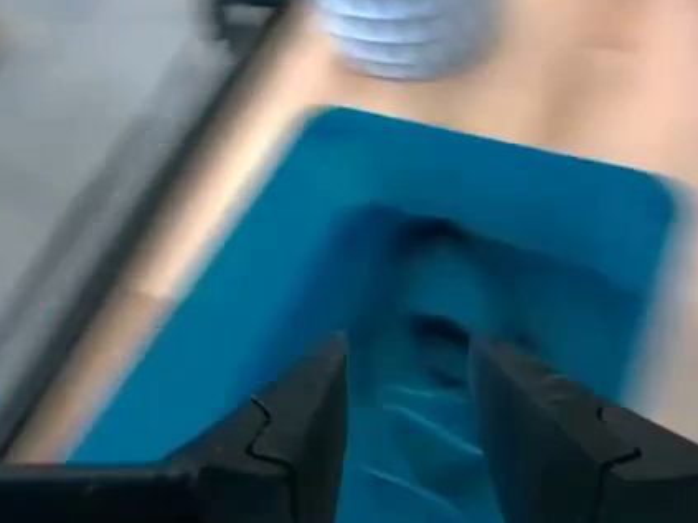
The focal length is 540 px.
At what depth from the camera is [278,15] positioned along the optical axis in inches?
16.99

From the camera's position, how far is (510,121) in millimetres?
330

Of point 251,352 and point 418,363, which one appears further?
point 251,352

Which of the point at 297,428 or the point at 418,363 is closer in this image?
the point at 297,428

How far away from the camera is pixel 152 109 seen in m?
1.90

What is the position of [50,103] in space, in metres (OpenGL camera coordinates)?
(-1.154, 0.613, -2.079)

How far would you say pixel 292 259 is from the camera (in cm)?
29.9

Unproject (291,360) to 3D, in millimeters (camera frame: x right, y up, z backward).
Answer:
(-30, -52, -283)

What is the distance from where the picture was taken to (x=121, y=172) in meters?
1.77

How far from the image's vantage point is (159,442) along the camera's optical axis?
0.821 ft

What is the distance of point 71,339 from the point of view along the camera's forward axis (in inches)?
12.40

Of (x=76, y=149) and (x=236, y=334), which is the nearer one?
(x=236, y=334)

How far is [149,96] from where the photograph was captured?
194.5 cm

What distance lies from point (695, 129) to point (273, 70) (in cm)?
29.2

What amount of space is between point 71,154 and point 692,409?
6.712ft

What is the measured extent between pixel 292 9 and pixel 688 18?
28.8 cm

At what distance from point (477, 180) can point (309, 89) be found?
17.7 centimetres

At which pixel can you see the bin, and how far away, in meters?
(490, 289), 0.273 meters
